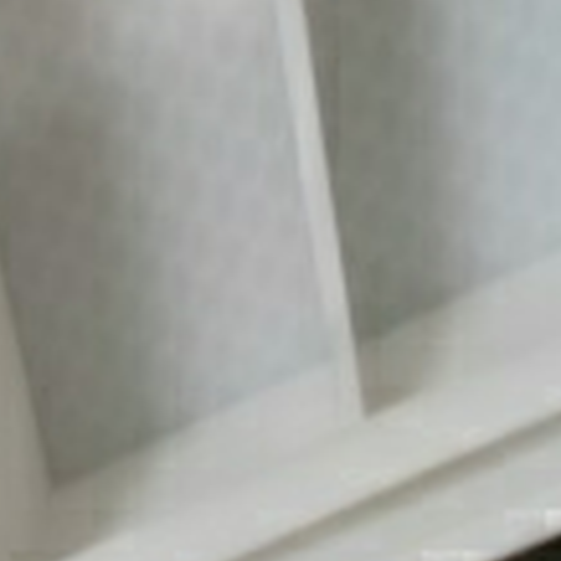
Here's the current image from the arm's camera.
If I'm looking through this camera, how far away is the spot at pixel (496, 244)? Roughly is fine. Estimated at 16 cm.
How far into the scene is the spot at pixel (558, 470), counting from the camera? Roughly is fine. 11 cm, roughly.
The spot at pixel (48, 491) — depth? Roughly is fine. The camera is 17 cm from the spot at pixel (48, 491).
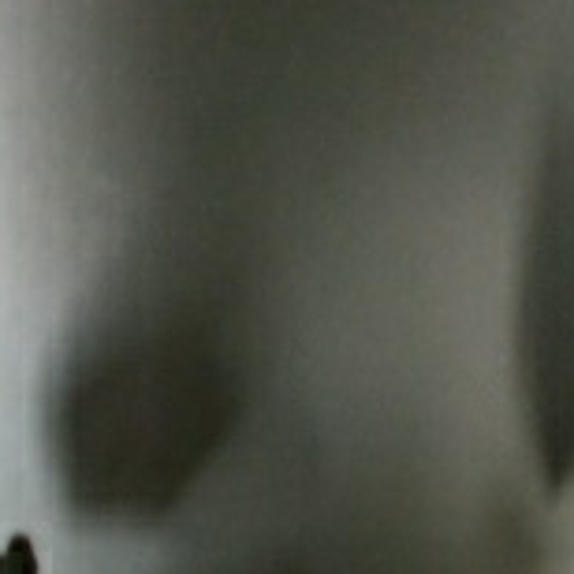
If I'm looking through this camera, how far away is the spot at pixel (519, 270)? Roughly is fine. Estimated at 8 cm.
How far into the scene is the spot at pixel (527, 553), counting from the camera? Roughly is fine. 9 cm, roughly.
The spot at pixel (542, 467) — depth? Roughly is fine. The camera is 9 cm from the spot at pixel (542, 467).
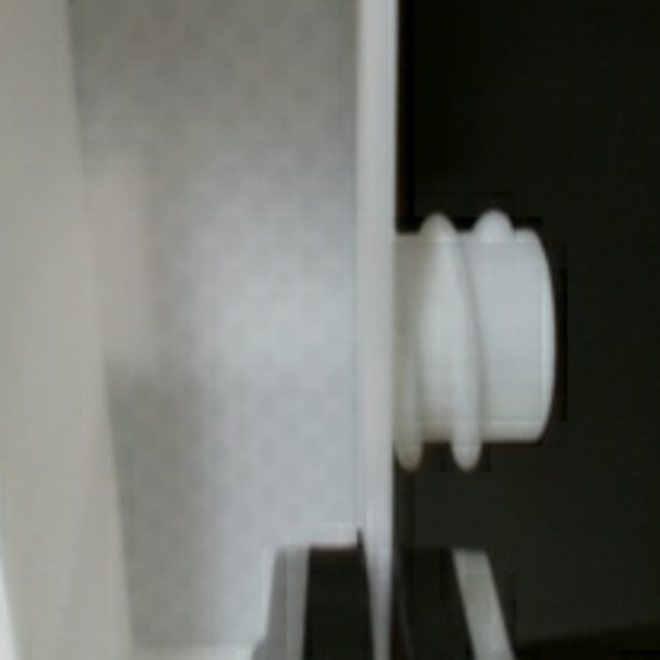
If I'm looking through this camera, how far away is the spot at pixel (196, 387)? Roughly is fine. Estimated at 12 cm.
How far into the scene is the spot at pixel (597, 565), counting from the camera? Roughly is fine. 14 cm, roughly.
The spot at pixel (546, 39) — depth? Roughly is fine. The camera is 12 cm from the spot at pixel (546, 39).
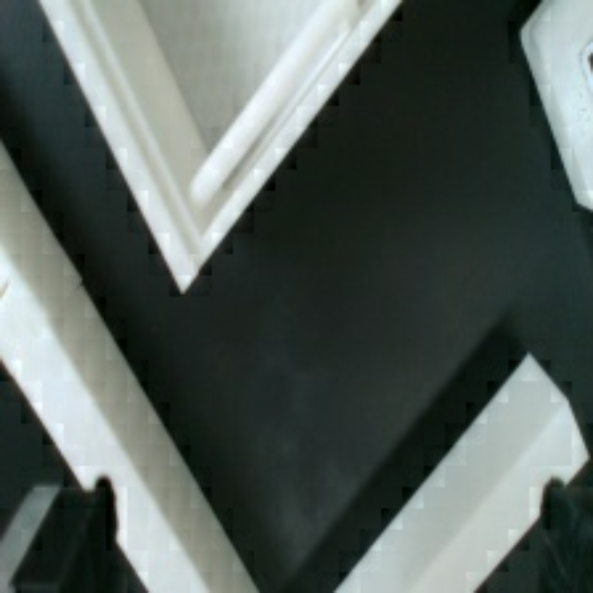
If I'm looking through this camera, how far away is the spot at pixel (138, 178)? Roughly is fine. Estimated at 13 cm.
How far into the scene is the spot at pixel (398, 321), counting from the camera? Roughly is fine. 20 cm, roughly.
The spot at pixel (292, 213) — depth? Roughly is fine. The camera is 19 cm from the spot at pixel (292, 213).
